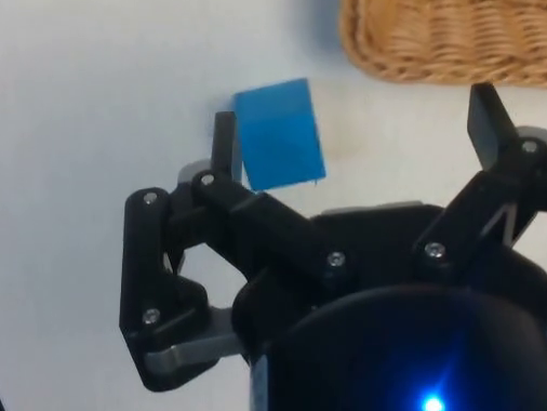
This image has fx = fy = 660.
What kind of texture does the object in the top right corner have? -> A woven texture
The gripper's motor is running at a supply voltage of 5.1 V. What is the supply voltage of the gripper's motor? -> 5.1 V
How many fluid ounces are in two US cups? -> 16 fluid ounces
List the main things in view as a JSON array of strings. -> ["blue block", "wicker basket", "black robotic gripper", "white surface"]
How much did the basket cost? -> The photo doesn't show what the basket cost, so I can't tell.
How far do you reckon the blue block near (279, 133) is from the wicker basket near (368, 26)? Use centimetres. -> 8.0 cm.
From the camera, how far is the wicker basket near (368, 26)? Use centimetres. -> 35.1 cm.
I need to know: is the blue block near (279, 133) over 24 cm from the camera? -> Yes.
